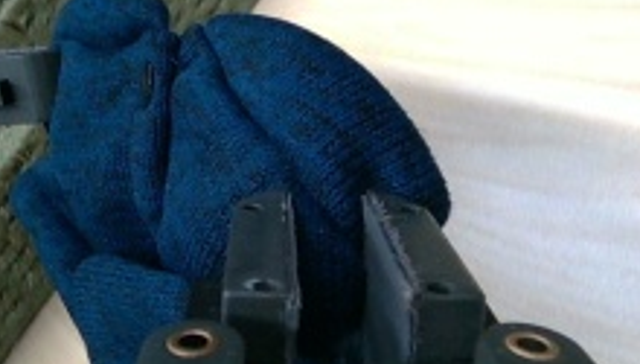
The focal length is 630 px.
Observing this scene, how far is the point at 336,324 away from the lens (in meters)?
0.11

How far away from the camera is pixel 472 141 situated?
265mm

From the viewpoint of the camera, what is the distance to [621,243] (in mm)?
212

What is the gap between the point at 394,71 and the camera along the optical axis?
31.3 cm

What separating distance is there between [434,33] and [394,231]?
0.765 ft

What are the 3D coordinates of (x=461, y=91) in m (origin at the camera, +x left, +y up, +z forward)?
(-0.061, 0.039, 0.283)

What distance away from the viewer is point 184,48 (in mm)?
173

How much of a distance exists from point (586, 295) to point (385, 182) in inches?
4.51

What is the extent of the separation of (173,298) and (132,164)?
0.04 metres

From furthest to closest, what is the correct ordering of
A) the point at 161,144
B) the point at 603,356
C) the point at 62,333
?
the point at 62,333 → the point at 603,356 → the point at 161,144

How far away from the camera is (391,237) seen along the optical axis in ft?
0.31

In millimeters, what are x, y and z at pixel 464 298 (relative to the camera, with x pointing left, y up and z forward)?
(-17, -14, 77)

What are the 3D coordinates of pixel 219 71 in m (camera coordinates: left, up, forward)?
(0.026, 0.028, 0.162)

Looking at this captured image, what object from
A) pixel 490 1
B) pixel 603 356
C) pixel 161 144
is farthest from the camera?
pixel 490 1

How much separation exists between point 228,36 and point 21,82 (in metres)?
0.08

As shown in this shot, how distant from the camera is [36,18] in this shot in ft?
1.12

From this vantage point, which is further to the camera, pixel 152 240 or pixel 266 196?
pixel 152 240

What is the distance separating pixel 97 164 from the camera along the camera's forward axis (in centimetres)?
16.9

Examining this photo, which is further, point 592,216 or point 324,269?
point 592,216

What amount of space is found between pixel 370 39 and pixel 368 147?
0.22 m

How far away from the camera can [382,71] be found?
12.52 inches

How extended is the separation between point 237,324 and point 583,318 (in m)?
0.16

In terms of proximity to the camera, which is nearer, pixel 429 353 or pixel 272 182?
pixel 429 353
